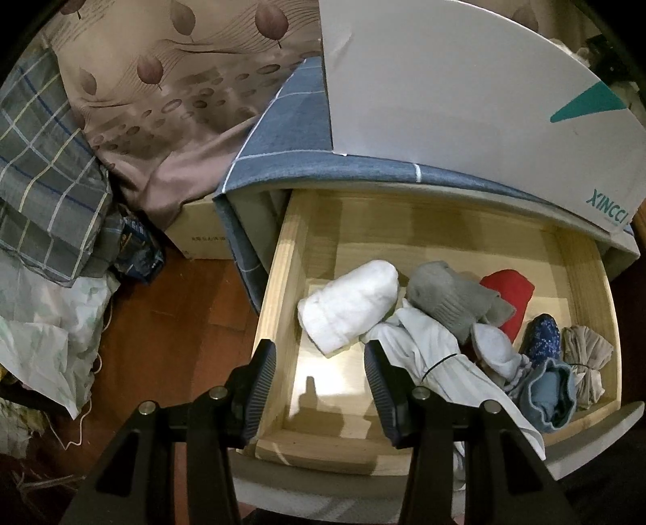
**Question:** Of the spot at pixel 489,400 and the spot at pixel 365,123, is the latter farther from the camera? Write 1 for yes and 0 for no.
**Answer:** 1

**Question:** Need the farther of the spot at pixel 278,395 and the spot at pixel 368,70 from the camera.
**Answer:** the spot at pixel 278,395

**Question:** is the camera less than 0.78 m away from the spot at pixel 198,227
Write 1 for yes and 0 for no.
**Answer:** 1

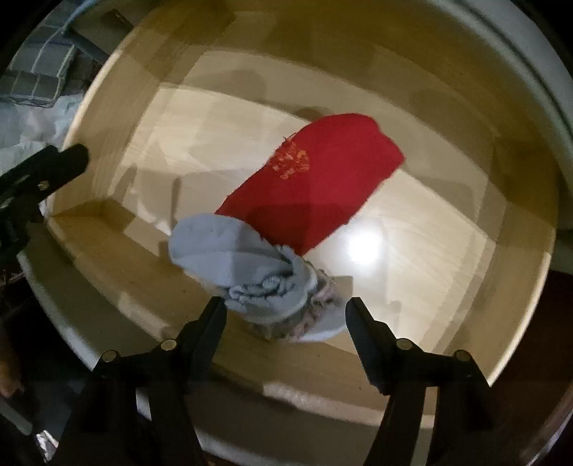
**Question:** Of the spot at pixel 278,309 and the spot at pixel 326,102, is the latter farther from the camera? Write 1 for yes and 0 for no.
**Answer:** 1

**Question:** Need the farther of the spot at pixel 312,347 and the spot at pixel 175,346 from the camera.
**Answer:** the spot at pixel 312,347

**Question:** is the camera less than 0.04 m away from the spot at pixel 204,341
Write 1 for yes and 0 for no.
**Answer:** 0

